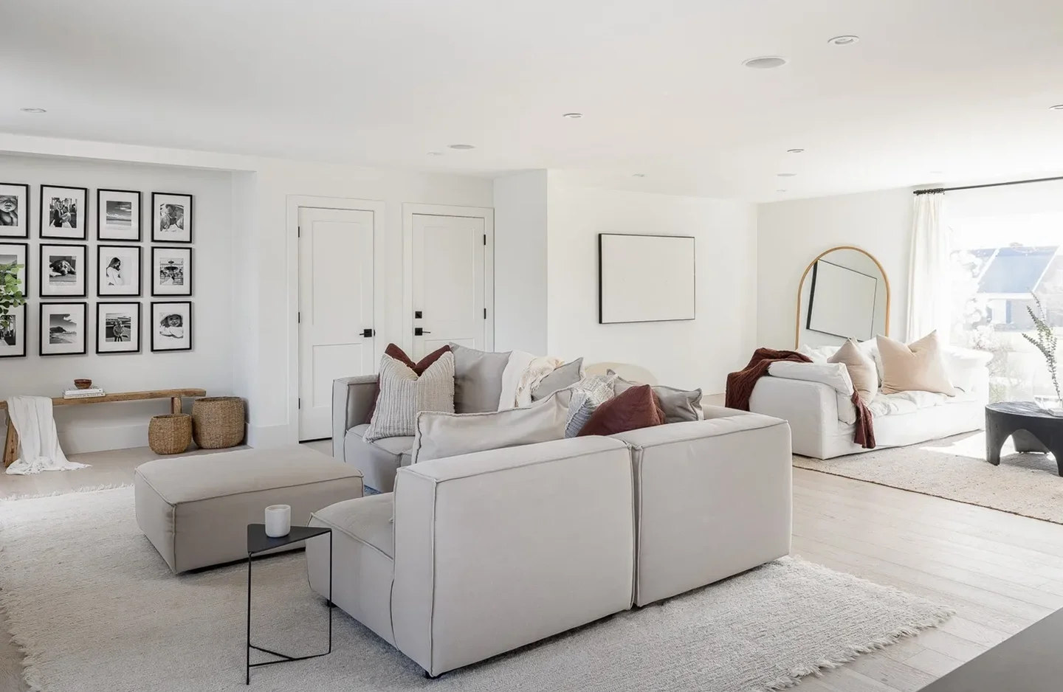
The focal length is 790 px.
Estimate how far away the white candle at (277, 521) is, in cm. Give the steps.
Opposite edges: (277, 504), (277, 537)
Actual size ≈ 10.9 cm
Apparent size = 537 - 504 = 33 px
Distance = focal length * actual size / apparent size = 790 * 10.9 / 33 = 260.9 cm
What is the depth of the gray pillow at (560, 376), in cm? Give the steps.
Opposite edges: (532, 393), (582, 368)
Actual size ≈ 28.1 cm
Apparent size = sqrt((582 - 532)^2 + (393 - 368)^2) = 56 px
Distance = focal length * actual size / apparent size = 790 * 28.1 / 56 = 396.4 cm
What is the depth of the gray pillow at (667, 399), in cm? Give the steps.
Opposite edges: (615, 394), (702, 407)
Actual size ≈ 37.8 cm
Apparent size = sqrt((702 - 615)^2 + (407 - 394)^2) = 88 px
Distance = focal length * actual size / apparent size = 790 * 37.8 / 88 = 339.3 cm
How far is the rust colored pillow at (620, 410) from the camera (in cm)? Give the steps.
Opposite edges: (577, 434), (663, 416)
Actual size ≈ 34.8 cm
Apparent size = sqrt((663 - 577)^2 + (434 - 416)^2) = 88 px
Distance = focal length * actual size / apparent size = 790 * 34.8 / 88 = 312.4 cm
